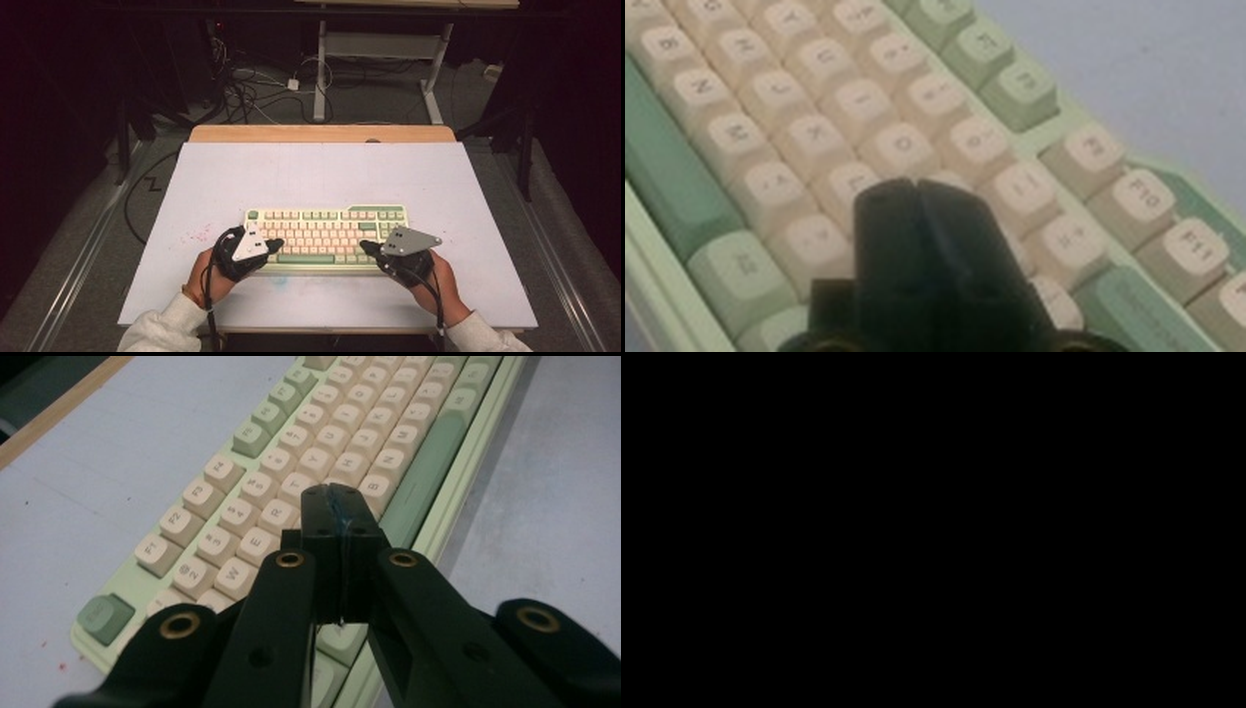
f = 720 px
[request] How far back from the lens is the keyboard seen at column 702, row 8 in cm?
[reply] 21.1
[request] Estimate the distance from the camera to point column 1161, row 240. [cm]
[reply] 19.4
[request] Distance from camera to point column 1237, row 147: does it exceed 50 cm?
[reply] no
[request] Based on this photo, what's the distance between the keyboard seen at column 702, row 8 and point column 753, row 256 in cm?
[reply] 8.8
[request] camera distance: point column 1188, row 307 less than point column 753, row 256?
[reply] no
[request] Estimate the camera's range to point column 1174, row 267. [cm]
[reply] 19.0
[request] Not the pixel distance, the real one: how far is point column 1237, row 147 from point column 736, row 67 in cm?
[reply] 19.7
[request] What's the straight distance from point column 1174, row 267 over to point column 1188, row 307 in cm?
[reply] 1.1
